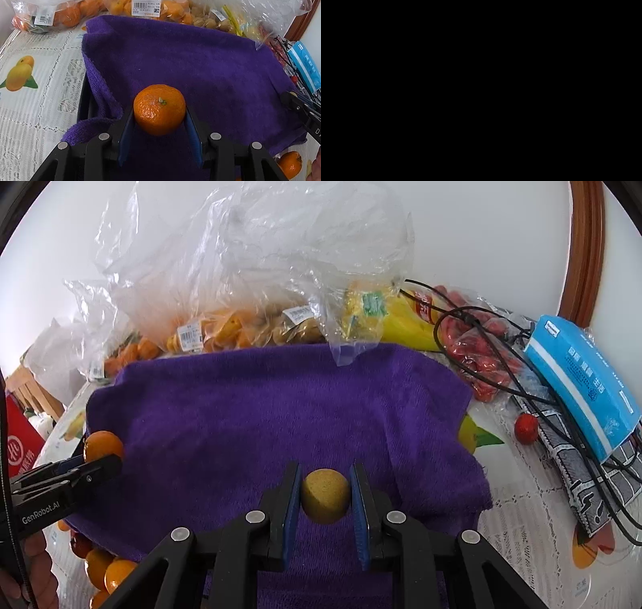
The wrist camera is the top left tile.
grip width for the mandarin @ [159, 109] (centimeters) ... 4
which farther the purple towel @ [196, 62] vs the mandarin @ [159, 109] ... purple towel
